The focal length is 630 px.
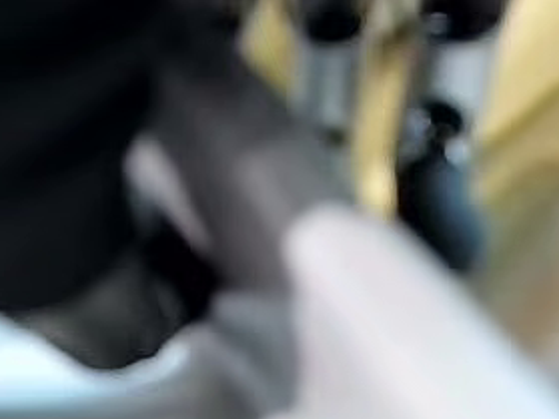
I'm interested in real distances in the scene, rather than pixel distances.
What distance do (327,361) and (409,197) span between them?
0.054 m

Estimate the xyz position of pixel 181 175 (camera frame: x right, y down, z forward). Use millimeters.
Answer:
(-16, -5, 104)

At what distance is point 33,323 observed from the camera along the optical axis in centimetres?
9.2

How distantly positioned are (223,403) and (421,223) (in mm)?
52

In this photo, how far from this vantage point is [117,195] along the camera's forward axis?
0.084 metres

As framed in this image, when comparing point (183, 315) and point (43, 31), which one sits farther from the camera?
point (183, 315)

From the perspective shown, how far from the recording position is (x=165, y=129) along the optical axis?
0.103 metres

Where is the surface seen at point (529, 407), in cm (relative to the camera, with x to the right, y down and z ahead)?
(2.8, 2.2, 6.7)

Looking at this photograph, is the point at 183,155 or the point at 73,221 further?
the point at 183,155

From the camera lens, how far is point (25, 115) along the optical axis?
0.065 m

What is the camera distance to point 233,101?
97 mm

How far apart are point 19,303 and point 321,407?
0.146ft

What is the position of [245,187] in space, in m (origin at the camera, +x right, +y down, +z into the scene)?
(-0.005, -0.003, 0.091)

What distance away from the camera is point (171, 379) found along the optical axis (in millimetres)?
124

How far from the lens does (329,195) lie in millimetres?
87

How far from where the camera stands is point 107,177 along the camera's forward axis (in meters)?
0.080

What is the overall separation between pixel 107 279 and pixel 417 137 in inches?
2.67

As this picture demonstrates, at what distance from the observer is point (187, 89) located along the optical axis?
10.1 cm

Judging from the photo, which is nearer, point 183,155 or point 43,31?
point 43,31

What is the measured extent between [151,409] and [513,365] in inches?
3.11

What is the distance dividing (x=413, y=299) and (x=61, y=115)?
0.149 feet
